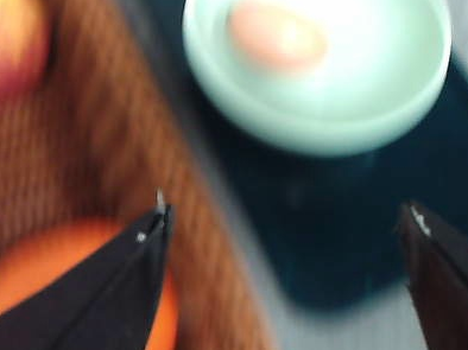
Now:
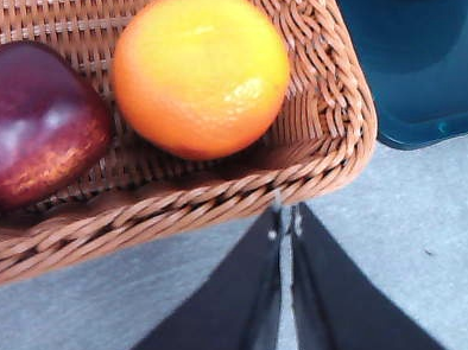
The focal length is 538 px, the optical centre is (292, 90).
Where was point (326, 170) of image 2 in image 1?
out of view
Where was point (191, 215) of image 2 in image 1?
out of view
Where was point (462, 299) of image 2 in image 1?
out of view
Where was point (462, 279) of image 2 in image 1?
out of view
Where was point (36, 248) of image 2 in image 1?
out of view
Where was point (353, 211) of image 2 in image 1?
out of view
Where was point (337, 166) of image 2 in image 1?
out of view
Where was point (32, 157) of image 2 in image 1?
out of view
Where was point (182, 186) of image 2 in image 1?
out of view
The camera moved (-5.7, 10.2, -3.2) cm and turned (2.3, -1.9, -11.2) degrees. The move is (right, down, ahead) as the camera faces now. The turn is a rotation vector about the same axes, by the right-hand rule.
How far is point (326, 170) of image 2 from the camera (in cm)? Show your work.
In image 1: out of view, so can't triangulate
Depth by eye ≈ 21.3 cm
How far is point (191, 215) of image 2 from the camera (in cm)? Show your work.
In image 1: out of view, so can't triangulate
Depth by eye ≈ 19.7 cm
